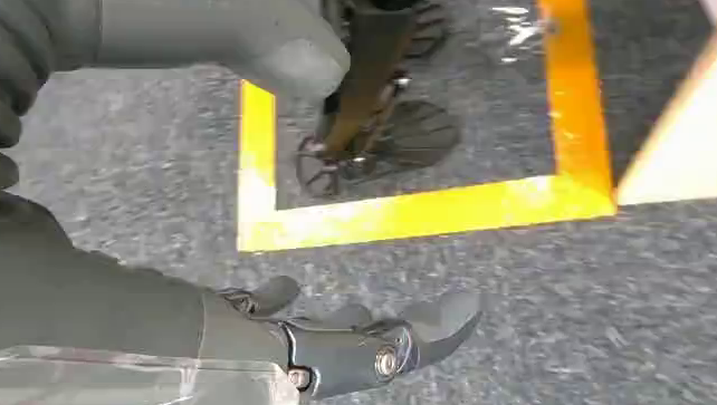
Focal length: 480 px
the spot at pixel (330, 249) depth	71.8 cm
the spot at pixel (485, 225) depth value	65.5 cm
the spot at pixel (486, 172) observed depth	67.0 cm
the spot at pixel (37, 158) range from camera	95.1 cm
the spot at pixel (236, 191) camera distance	79.2 cm
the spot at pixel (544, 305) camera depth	61.1 cm
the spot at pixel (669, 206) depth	59.0 cm
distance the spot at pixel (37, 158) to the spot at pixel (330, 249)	66.5 cm
